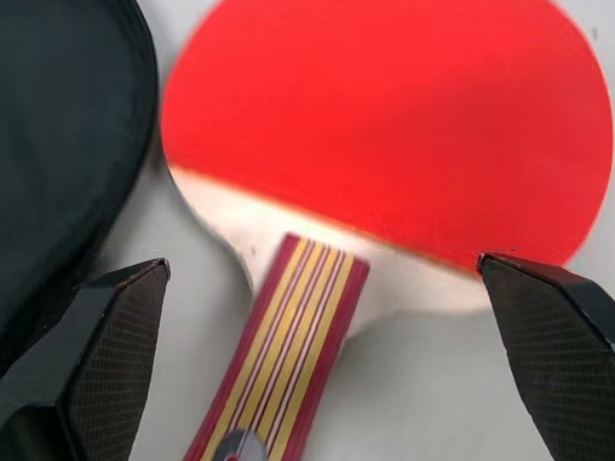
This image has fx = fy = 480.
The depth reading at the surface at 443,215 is 163 millimeters.
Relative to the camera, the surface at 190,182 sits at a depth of 163 millimeters.
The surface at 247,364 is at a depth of 133 millimeters.
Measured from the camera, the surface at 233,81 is 182 millimeters away.
